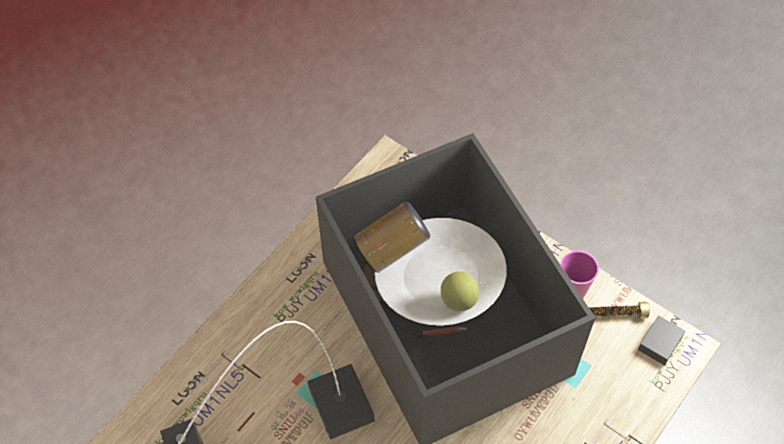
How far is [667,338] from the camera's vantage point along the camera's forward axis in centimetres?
183.3

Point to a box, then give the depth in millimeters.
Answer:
[661, 339], 1832 millimeters

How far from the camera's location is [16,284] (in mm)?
2624

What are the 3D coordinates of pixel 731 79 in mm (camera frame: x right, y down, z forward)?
(959, -403, 2966)

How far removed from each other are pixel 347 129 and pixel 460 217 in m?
0.950

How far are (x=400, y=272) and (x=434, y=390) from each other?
0.271 metres

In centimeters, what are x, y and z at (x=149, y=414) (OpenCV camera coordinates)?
(-41.3, 32.8, 178.8)

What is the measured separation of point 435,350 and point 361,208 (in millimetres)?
280

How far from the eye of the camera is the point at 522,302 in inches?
74.69

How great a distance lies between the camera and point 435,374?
71.77 inches

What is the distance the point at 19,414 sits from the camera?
2442 mm

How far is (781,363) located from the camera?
8.216 ft

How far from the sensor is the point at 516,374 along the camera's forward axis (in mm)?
1676

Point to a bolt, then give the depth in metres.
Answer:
(623, 310), 1.864 metres

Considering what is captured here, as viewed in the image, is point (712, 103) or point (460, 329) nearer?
point (460, 329)

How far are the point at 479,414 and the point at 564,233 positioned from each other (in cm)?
103.1

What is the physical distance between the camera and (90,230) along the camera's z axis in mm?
2706

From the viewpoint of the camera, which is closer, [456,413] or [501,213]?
[456,413]

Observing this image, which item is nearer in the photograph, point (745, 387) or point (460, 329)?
point (460, 329)
